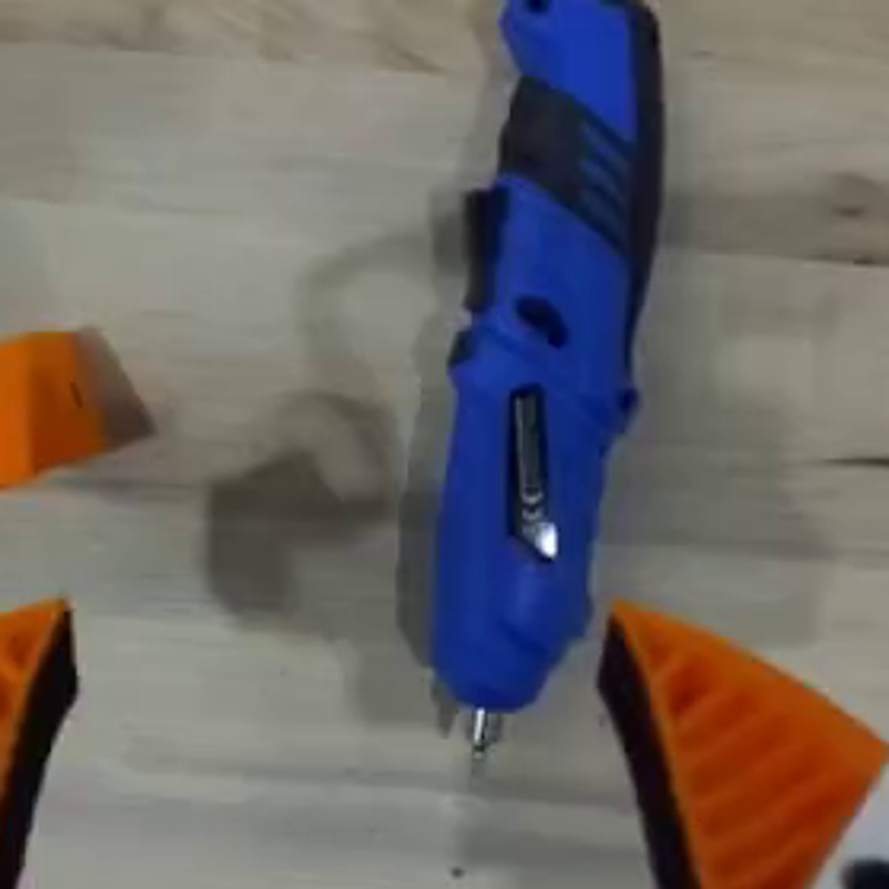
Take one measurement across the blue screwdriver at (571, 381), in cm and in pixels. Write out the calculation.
Real size ~ 5.3 cm
Edges: (452, 369), (636, 388)
Size in pixels = sqrt((636 - 452)**2 + (388 - 369)**2) = 185 px
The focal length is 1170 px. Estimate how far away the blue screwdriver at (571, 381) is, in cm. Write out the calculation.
Depth = focal length * real size / size in pixels = 1170 * 5.3 / 185 = 33.5 cm
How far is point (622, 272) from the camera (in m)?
0.326
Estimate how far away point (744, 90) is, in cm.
34.9
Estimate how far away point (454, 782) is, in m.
0.395
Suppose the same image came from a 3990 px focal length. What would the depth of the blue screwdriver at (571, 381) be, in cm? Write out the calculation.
Depth = focal length * real size / size in pixels = 3990 * 5.3 / 185 = 114.3 cm
